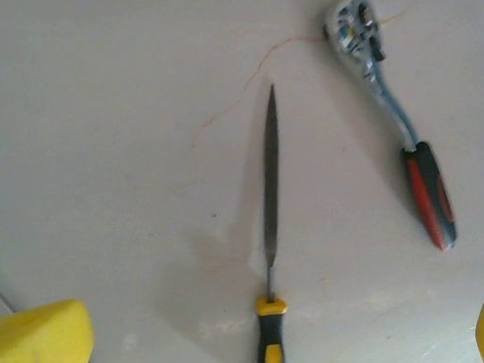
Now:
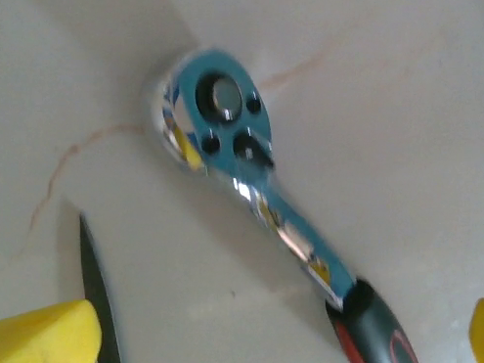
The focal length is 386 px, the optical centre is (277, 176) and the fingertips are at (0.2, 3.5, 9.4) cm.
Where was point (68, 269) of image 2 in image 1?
[259, 116]
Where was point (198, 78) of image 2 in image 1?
[358, 4]
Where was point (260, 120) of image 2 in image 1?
[377, 35]
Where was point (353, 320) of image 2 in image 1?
[418, 153]
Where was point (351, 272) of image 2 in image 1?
[418, 136]
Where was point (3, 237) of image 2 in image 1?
[229, 93]
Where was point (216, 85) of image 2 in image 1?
[365, 9]
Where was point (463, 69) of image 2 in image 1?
[476, 27]
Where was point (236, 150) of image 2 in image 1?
[369, 44]
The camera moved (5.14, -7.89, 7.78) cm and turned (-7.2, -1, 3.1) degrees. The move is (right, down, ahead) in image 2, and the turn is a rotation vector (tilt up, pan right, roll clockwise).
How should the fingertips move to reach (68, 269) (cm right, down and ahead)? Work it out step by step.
In image 1: (259, 116)
Lens distortion: small
Corrected for the turn = (259, 116) rotated by (7.2, 1, -3.1) degrees = (261, 66)
Parallax in y = 66 - 269 = -203 px
Pixels from centre = 66 - 176 = -110 px
Depth = (focal length * move down - pixels from centre * move ahead) / parallax = (386 * (-7.89) - (-110) * 7.78) / (-203) = (-3045.54 - (-855.8)) / (-203) = -2189.74 / (-203) = 10.8 cm
Right of the camera = (x - centre x) * depth / focal length = (68 - 277) * 10.8 / 386 = -5.8 cm
Down from the camera = (y - centre y) * depth / focal length = (269 - 176) * 10.8 / 386 = 2.6 cm
Offset = (right, down, depth) - fingertips = (-5.8, 2.6, 10.8) - (0.2, 3.5, 9.4) = (-6.0, -0.9, 1.4) cm
Between the fingers? no
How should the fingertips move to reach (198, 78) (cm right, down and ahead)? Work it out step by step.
In image 1: (358, 4)
Lens distortion: small
Corrected for the turn = (358, 4) rotated by (7.2, 1, -3.1) degrees = (359, -63)
Parallax in x = 359 - 198 = 161 px
Pixels from centre = 359 - 277 = 82 px
Depth = (focal length * move right - pixels from centre * move ahead) / parallax = (386 * 5.14 - 82 * 7.78) / 161 = (1984.04 - 637.96) / 161 = 1346.08 / 161 = 8.4 cm
Right of the camera = (x - centre x) * depth / focal length = (198 - 277) * 8.4 / 386 = -1.7 cm
Down from the camera = (y - centre y) * depth / focal length = (78 - 176) * 8.4 / 386 = -2.1 cm
Offset = (right, down, depth) - fingertips = (-1.7, -2.1, 8.4) - (0.2, 3.5, 9.4) = (-1.9, -5.6, -1.0) cm
Between the fingers? no
